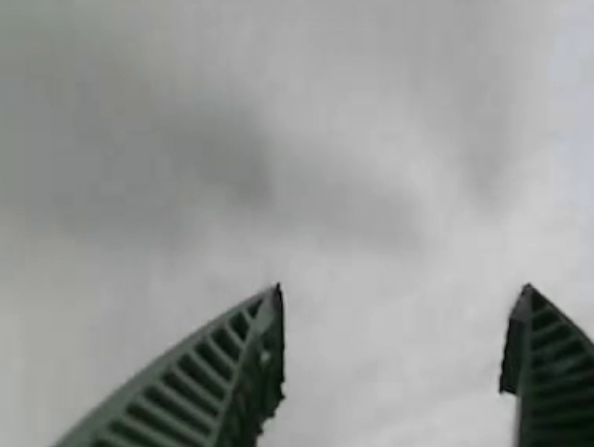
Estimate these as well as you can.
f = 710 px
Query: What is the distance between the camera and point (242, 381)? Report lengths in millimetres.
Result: Roughly 106 millimetres from the viewpoint.
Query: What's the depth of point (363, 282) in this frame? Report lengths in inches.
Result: Looks like 5.6 inches.
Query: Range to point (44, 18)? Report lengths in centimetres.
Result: About 11.9 centimetres from the camera.
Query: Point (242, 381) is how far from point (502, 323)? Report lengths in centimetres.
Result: Straight line: 6.4 centimetres.
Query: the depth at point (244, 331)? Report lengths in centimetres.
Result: Point (244, 331) sits about 11.7 centimetres away.
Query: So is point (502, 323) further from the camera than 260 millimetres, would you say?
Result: No.
